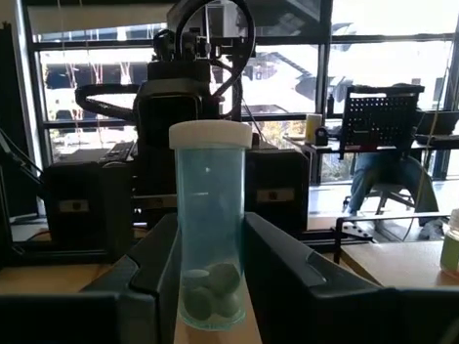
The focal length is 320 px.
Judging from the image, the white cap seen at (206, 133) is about 2.5 cm long.
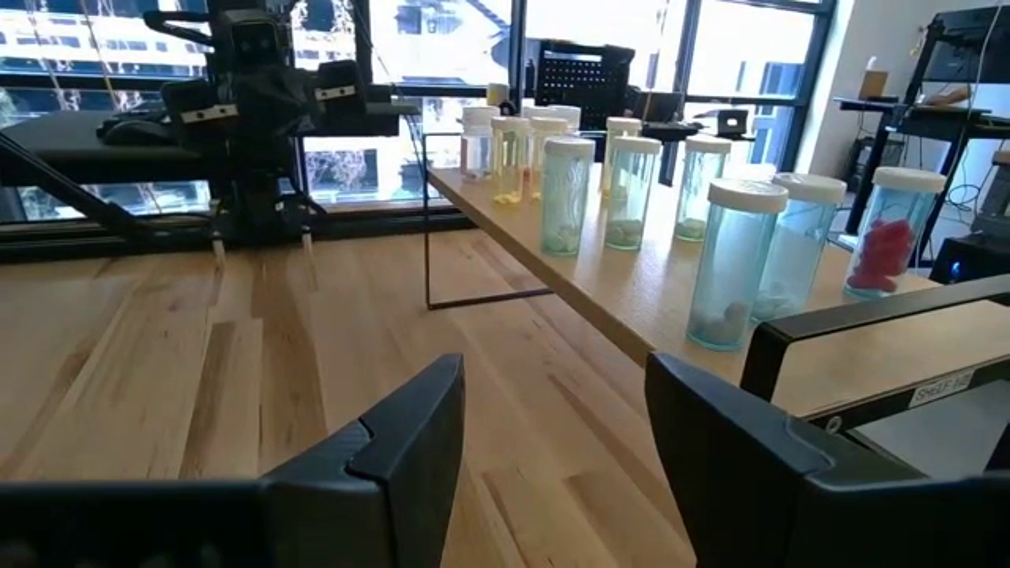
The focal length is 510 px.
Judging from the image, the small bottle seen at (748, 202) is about 6.6 cm long.
